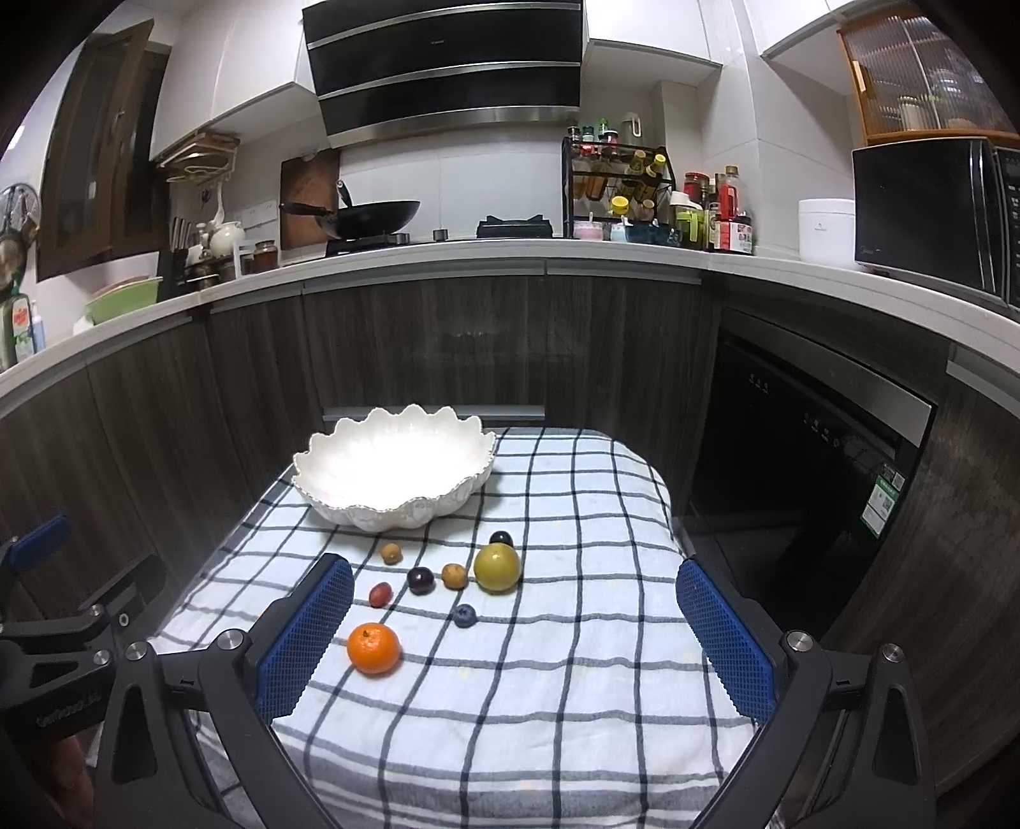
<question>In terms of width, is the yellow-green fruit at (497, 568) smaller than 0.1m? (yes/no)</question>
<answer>Yes</answer>
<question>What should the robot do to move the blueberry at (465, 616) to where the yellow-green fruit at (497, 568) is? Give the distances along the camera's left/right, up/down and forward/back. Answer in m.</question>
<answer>0.03m to the right; 0.04m up; 0.03m forward</answer>
